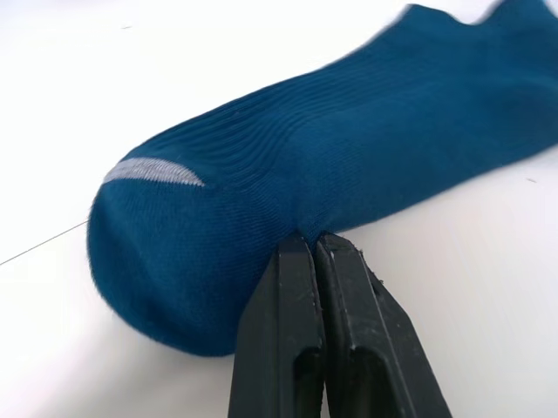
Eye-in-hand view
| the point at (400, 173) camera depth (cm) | 11.6 |
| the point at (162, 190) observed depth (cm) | 10.0 |
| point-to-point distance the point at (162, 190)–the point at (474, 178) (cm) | 10.9 |
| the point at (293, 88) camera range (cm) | 13.1 |
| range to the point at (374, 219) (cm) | 11.0 |
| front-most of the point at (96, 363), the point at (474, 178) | point at (96, 363) |
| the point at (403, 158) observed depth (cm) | 11.8 |
